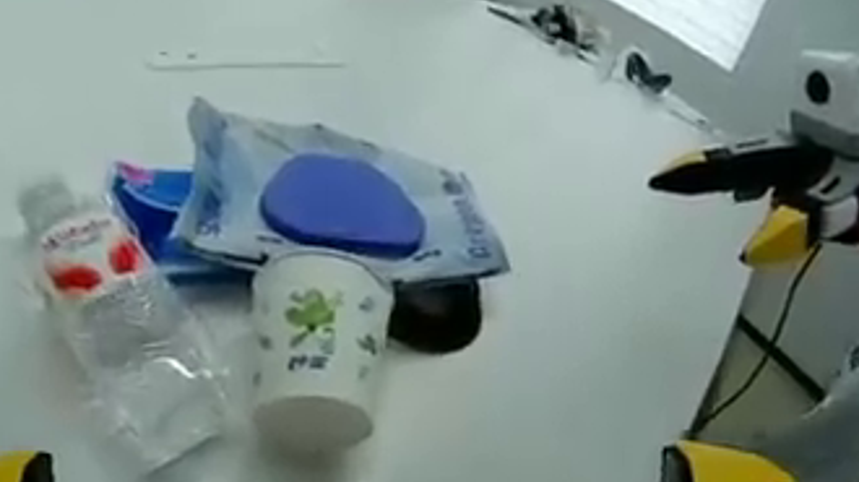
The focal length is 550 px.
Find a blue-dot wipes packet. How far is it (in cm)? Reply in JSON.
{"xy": [222, 222], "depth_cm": 30.8}
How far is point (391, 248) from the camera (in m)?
0.348
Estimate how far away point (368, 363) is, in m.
0.241
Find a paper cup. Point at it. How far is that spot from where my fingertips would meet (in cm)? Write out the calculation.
Where the fingertips would meet: pixel (346, 428), depth ≈ 12.4 cm
Paper cup: pixel (321, 306), depth ≈ 24.9 cm
Ahead = object depth - fingertip depth = 24.9 - 12.4 = 12.5 cm
Right of the fingertips ≈ -1.4 cm
Down from the fingertips ≈ -1.0 cm
Total distance = √(ahead² + right² + down²) = √(12.5² + (-1.4)² + (-1.0)²) = 12.6 cm
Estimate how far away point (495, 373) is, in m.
0.334
